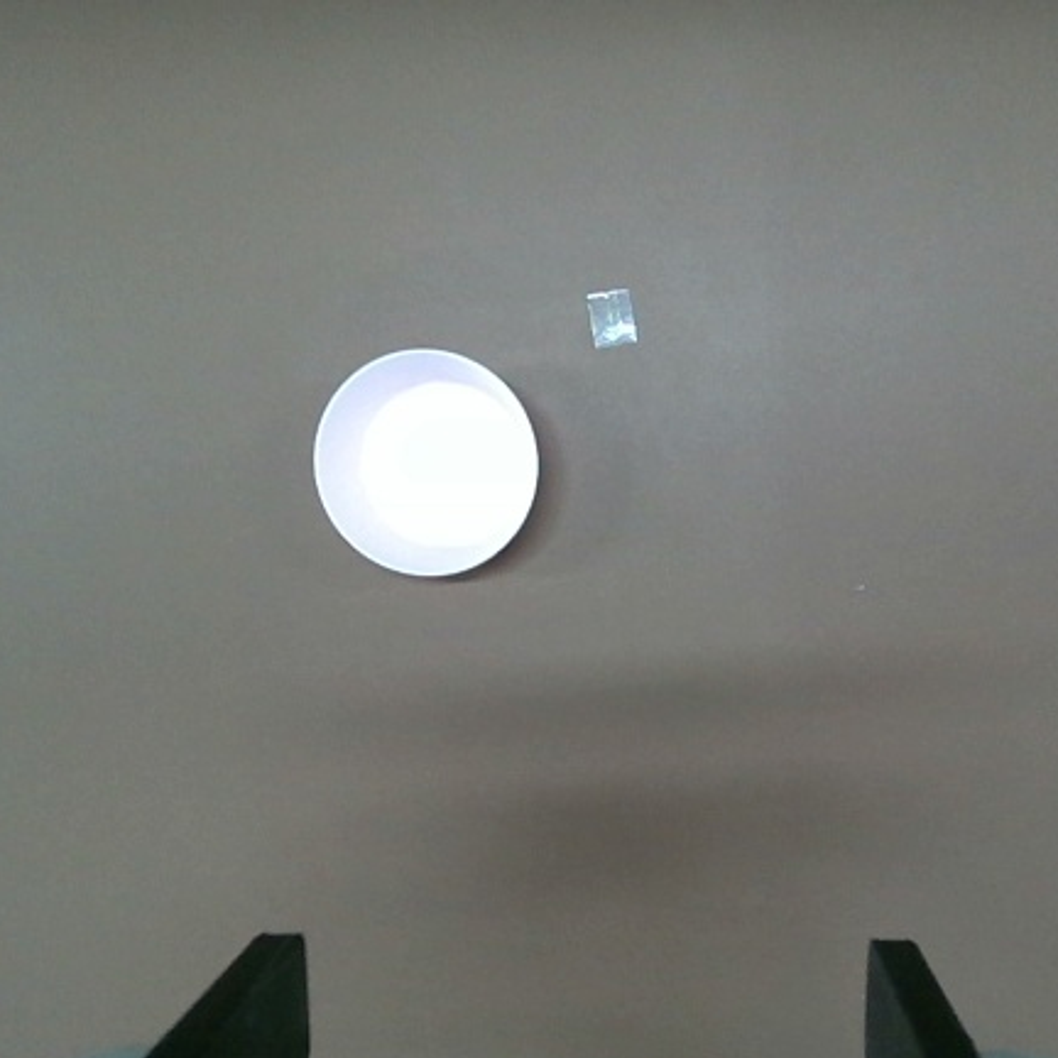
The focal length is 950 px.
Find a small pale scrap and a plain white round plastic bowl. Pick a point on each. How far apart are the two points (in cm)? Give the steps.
Small pale scrap: pixel (613, 329), depth: about 53.4 cm
Plain white round plastic bowl: pixel (424, 451), depth: about 53.7 cm
Gap across the image: about 12.7 cm
Depth gap = 53.7 - 53.4 = 0.3 cm
Straight-line distance = sqrt(gap across the image^2 + depth gap^2) = sqrt(12.7^2 + 0.3^2) = 12.7 cm
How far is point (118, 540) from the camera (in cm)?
55.2
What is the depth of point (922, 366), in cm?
53.2
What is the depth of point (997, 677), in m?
0.553
